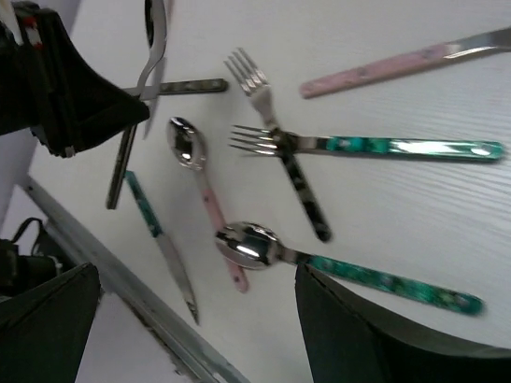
[INFO] remaining stroke from the fingertips to the teal-handled knife located at (169, 251): 0.168 metres
[INFO] gripper tip distance to the thin utensil located at (252, 79): 0.288 metres
[INFO] fingertips → the dark handle located at (285, 144): 0.217 metres
[INFO] the pink-handled spoon located at (186, 142) ahead of fingertips along the approach axis: 0.249 metres
